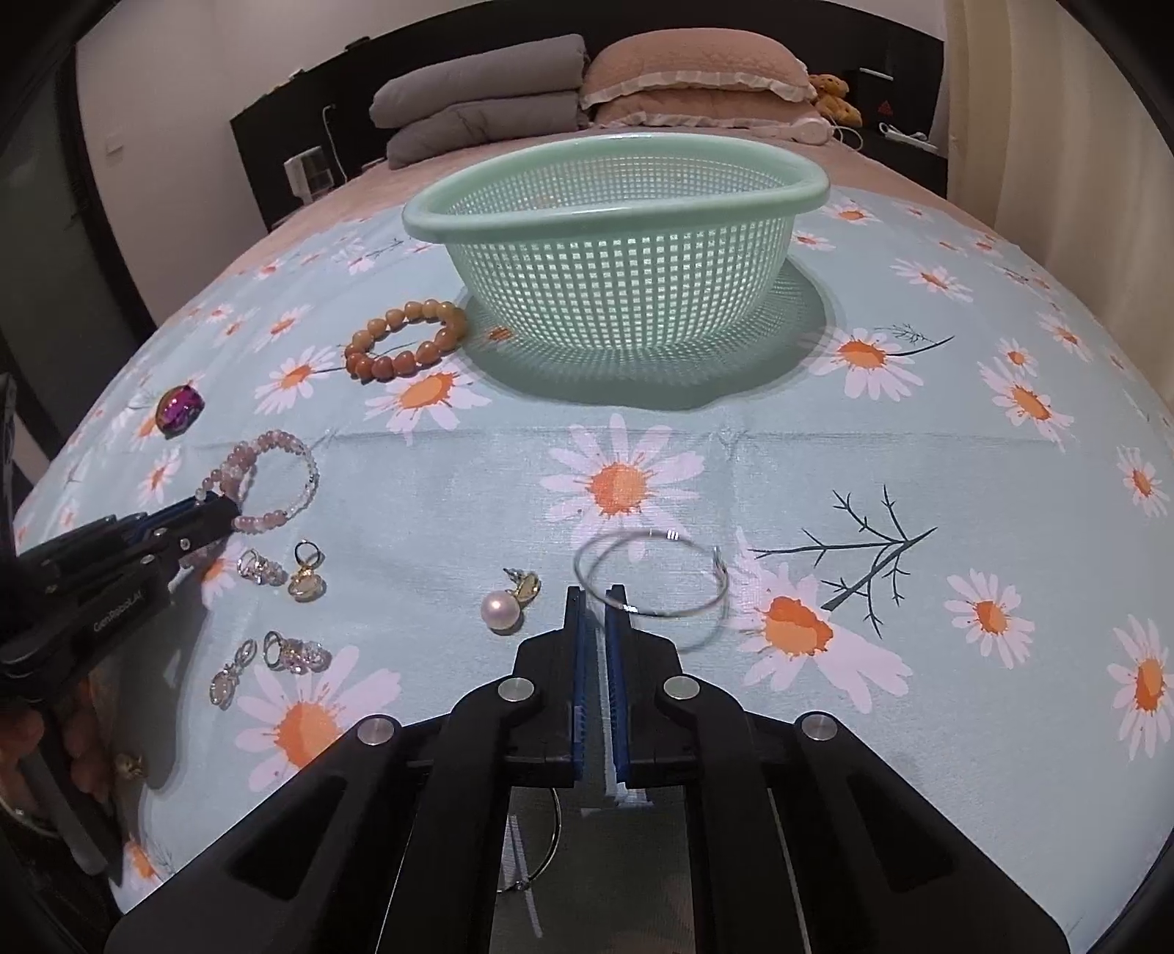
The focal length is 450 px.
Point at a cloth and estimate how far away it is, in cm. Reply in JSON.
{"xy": [915, 369], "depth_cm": 16.5}
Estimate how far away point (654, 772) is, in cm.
6.3
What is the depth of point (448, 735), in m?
0.064
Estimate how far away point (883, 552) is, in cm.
12.0
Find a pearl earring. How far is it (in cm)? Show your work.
Position in the image: (503, 604)
Edges: (488, 627), (528, 571)
Span in pixels = sqrt((528 - 488)**2 + (627 - 571)**2) = 69 px
True span ~ 2.1 cm
Distance from the camera = focal length * true span / span in pixels = 450 * 2.1 / 69 = 13.7 cm
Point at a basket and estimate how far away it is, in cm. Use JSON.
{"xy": [629, 240], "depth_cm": 12.4}
